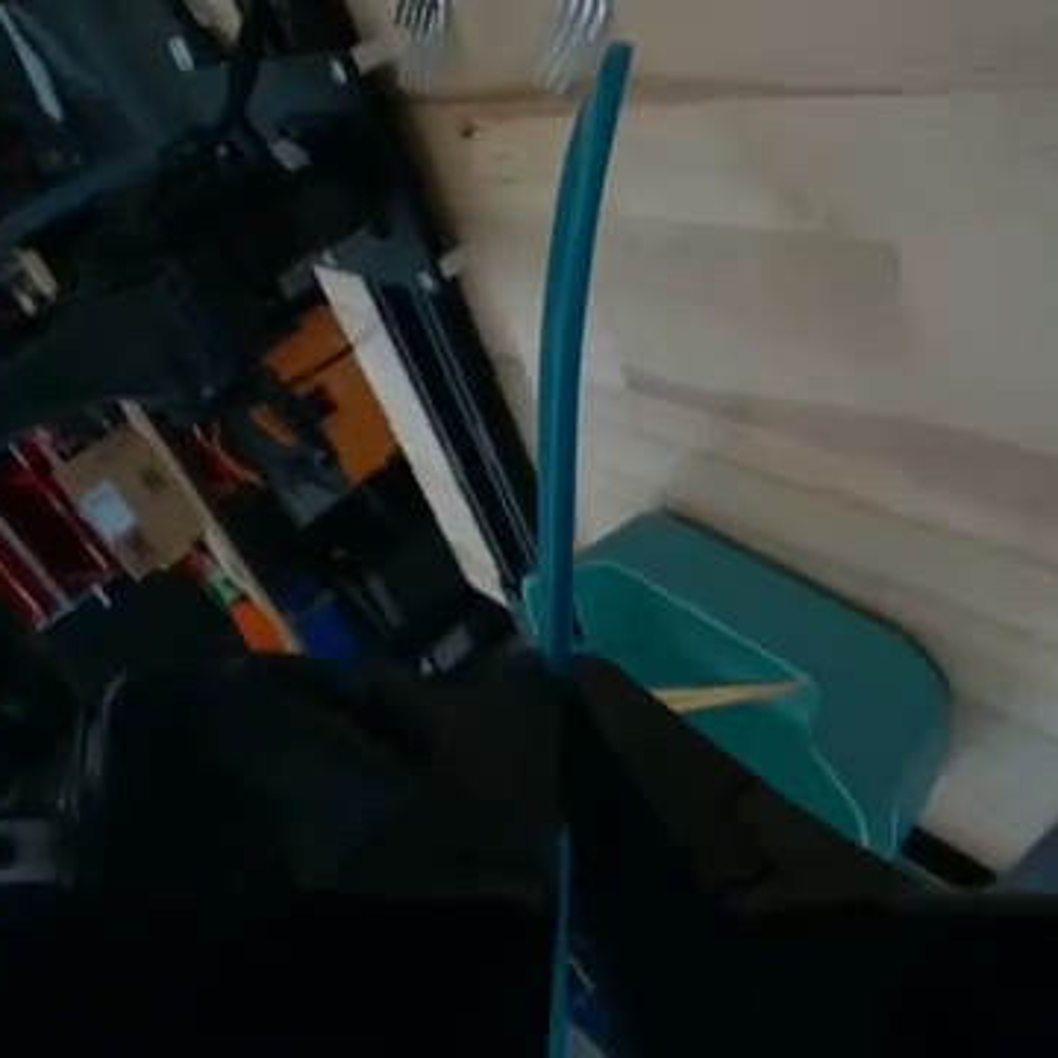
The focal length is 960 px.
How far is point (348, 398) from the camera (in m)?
2.584
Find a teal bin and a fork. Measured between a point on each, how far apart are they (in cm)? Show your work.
Teal bin: at (868, 677), depth ≈ 38.6 cm
Fork: at (559, 60), depth ≈ 35.1 cm
Gap in the image plane ≈ 26.7 cm
Depth gap = 38.6 − 35.1 = 3.5 cm
Straight-line distance = √(gap in the image plane² + depth gap²) = √(26.7² + 3.5²) = 26.9 cm
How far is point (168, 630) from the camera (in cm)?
399.8
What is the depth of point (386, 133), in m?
0.457
